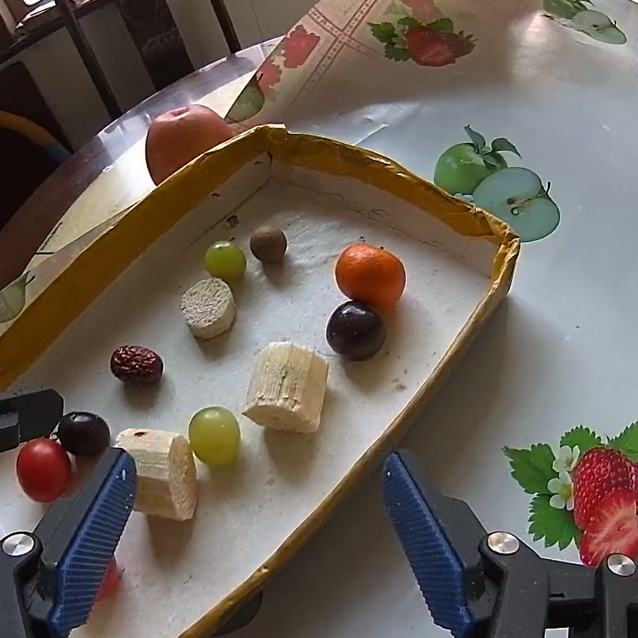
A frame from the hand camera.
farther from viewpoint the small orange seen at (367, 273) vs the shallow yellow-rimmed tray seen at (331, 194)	the shallow yellow-rimmed tray
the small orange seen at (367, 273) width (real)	35 millimeters
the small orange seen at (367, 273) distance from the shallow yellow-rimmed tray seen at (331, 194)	91 millimeters
